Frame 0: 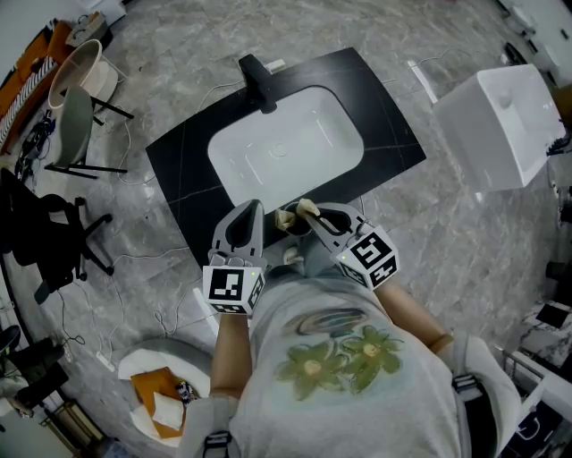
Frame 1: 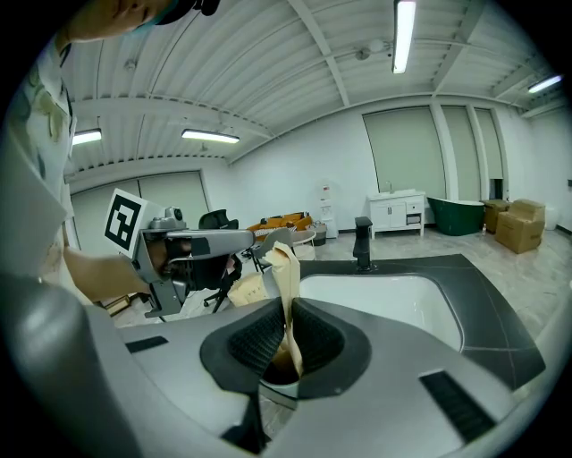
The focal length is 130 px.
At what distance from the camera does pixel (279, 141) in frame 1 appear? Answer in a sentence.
The picture puts pixel (279, 141) in frame 1 at a depth of 3.30 meters.
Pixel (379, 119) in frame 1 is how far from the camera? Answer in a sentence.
From the lens, pixel (379, 119) in frame 1 is about 2.15 meters away.
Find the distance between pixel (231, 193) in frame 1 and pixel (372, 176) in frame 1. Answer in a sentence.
A string stretched from pixel (231, 193) in frame 1 to pixel (372, 176) in frame 1 would measure 4.24 meters.
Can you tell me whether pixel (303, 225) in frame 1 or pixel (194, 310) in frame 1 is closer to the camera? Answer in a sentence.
Out of pixel (303, 225) in frame 1 and pixel (194, 310) in frame 1, closest to the camera is pixel (194, 310) in frame 1.
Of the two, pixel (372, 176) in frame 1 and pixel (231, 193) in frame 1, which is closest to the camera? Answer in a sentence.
For pixel (372, 176) in frame 1 versus pixel (231, 193) in frame 1, closer to the camera is pixel (372, 176) in frame 1.
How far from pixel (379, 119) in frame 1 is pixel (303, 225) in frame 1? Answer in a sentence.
distance from pixel (303, 225) in frame 1 to pixel (379, 119) in frame 1 is roughly 3.14 meters
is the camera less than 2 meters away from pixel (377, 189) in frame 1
No
